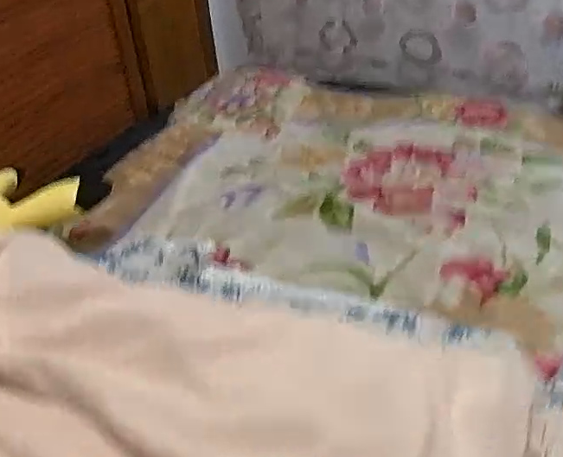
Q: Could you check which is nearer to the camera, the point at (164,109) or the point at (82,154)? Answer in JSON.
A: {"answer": "point at (82,154)"}
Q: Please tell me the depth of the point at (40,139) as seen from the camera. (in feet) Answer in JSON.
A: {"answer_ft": 3.7}
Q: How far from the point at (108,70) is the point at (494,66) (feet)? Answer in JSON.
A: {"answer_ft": 3.7}
